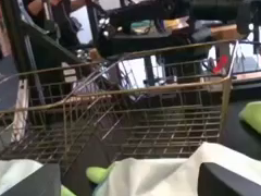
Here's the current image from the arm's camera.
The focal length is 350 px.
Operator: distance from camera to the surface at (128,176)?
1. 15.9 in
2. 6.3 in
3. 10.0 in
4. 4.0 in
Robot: 1
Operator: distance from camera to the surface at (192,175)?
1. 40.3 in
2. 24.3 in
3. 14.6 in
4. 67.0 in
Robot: 3
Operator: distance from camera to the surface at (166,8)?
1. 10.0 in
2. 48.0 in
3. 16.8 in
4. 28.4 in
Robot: 4
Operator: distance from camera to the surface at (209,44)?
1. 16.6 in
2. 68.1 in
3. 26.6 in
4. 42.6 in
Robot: 3
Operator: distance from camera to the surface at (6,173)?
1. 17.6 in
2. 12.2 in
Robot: 1
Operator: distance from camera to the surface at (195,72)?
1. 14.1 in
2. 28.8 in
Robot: 2
